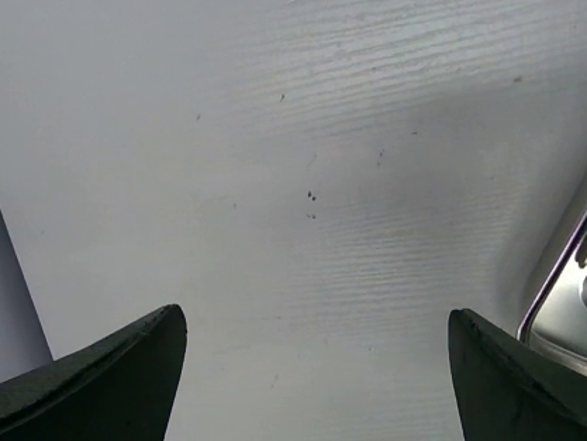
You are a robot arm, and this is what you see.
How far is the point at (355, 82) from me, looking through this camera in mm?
Roughly 267 millimetres from the viewpoint.
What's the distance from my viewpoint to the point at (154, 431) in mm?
About 126 millimetres.
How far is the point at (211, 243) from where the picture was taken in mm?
It's roughly 303 millimetres from the lens.
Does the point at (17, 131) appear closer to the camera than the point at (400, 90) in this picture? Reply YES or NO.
NO
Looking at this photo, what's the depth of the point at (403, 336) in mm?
290 millimetres, roughly.
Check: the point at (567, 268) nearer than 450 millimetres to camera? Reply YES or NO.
YES
